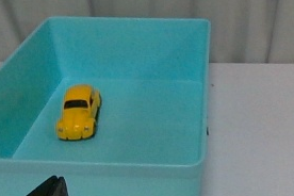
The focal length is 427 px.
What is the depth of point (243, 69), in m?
0.69
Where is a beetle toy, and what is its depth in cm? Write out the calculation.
Position in the image: (79, 112)
Edge pixels: (62, 109), (96, 116)
Size in pixels = √((96 - 62)² + (116 - 109)²) = 35 px
Physical size ≈ 4.3 cm
Distance = focal length × physical size / size in pixels = 427 × 4.3 / 35 = 52.5 cm
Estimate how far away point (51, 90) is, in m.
0.61
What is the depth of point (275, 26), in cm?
64.2
